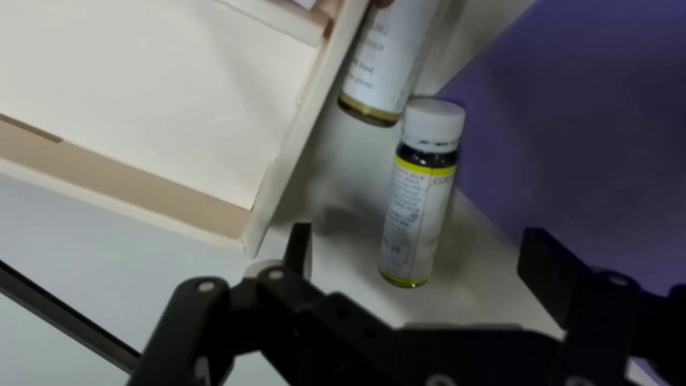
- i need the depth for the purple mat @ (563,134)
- From the viewpoint of this photo, the purple mat @ (563,134) is 16.2 cm away.
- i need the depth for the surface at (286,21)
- From the viewpoint of this photo, the surface at (286,21) is 12.1 cm away.
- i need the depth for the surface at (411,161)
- From the viewpoint of this photo, the surface at (411,161) is 14.6 cm away.
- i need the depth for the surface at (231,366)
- From the viewpoint of this photo, the surface at (231,366) is 11.4 cm away.
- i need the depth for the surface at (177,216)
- From the viewpoint of this photo, the surface at (177,216) is 15.3 cm away.
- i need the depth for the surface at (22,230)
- From the viewpoint of this photo, the surface at (22,230) is 18.4 cm away.
